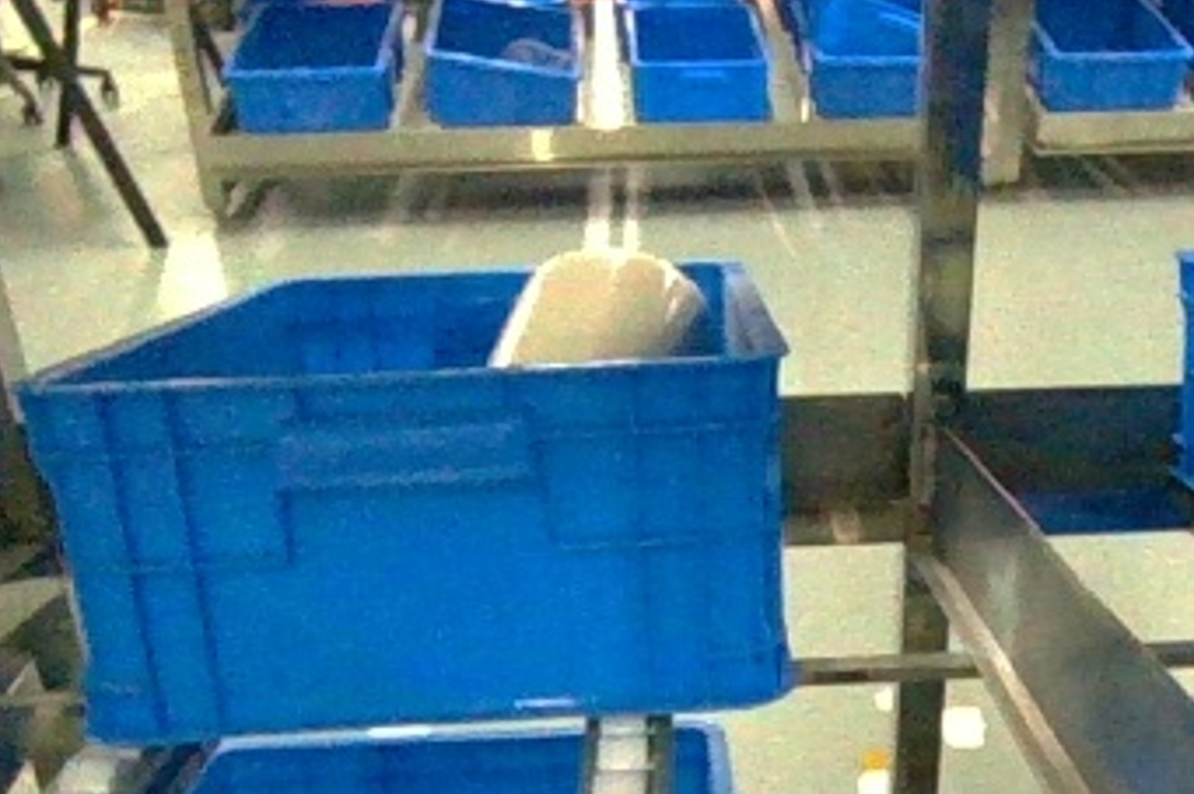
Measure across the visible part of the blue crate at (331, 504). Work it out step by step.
True span ≈ 29.5 cm
Endpoints: (61, 522), (774, 477)
Span in the image = √((774 − 61)² + (522 − 477)²) = 714 px
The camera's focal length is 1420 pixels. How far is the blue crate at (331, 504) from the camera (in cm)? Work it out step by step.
Depth = focal length × true span ÷ span in the image = 1420 × 29.5 ÷ 714 = 58.7 cm
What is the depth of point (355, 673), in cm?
61.9
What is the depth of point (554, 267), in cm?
90.6
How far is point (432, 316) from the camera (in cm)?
95.7
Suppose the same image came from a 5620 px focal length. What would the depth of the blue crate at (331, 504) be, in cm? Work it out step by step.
Depth = focal length × true span ÷ span in the image = 5620 × 29.5 ÷ 714 = 232.2 cm
